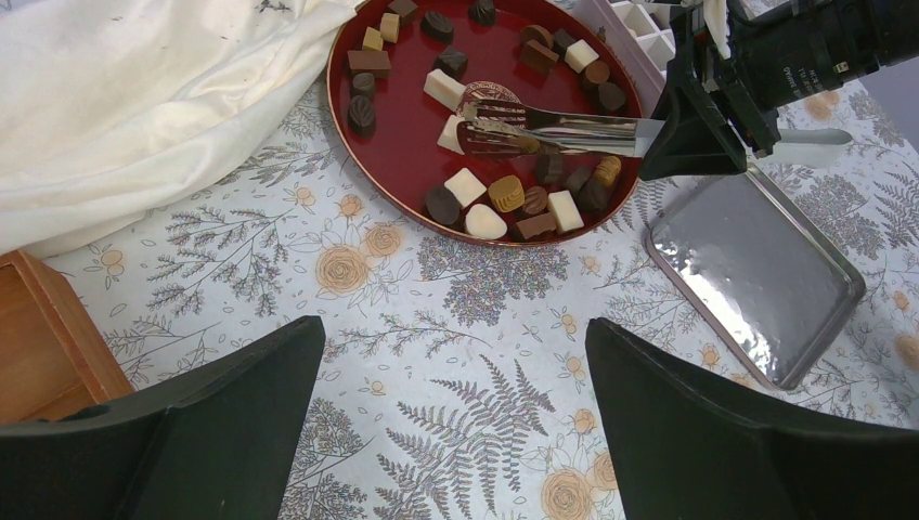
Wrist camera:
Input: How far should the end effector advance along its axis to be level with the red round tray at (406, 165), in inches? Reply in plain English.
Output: Along the gripper's pointing direction, the red round tray at (406, 165) lies ahead of the fingertips by 9.5 in.
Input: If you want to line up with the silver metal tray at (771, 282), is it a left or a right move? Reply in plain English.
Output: With the gripper as reference, the silver metal tray at (771, 282) sits to the right.
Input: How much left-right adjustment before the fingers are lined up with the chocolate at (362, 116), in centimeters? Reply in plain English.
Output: Relative to the jaws, the side-to-side position of the chocolate at (362, 116) is 8.2 cm left.
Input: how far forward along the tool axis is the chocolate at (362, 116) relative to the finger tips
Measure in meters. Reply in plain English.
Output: The along-axis distance from the fingertips to the chocolate at (362, 116) works out to 0.266 m.
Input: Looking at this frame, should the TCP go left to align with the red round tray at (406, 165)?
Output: yep
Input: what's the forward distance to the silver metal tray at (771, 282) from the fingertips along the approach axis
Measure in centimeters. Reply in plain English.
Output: Looking down the gripper's axis, the fingertips are behind the silver metal tray at (771, 282) by 19.5 cm.
